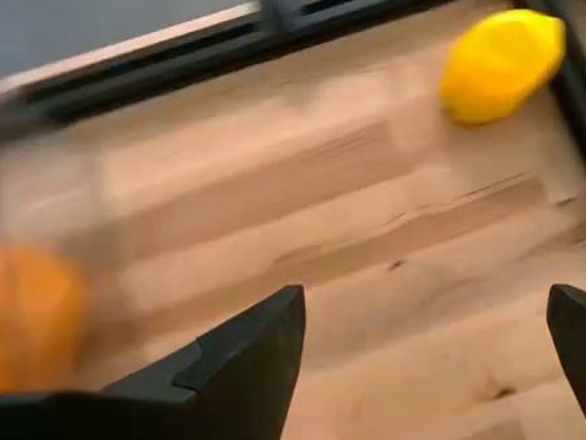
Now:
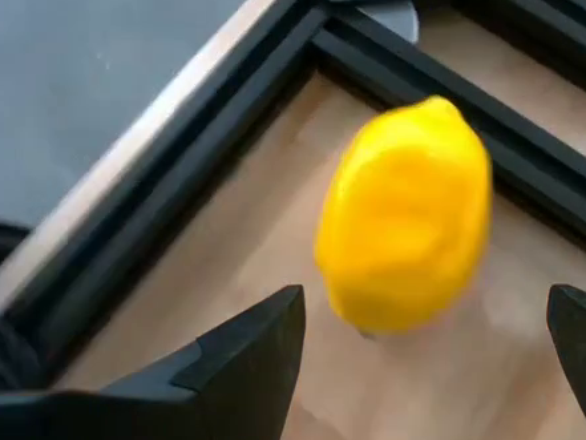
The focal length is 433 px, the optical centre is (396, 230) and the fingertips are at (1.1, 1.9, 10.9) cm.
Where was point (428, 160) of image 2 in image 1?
[525, 31]
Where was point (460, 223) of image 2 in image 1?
[525, 71]
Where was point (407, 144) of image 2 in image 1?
[521, 18]
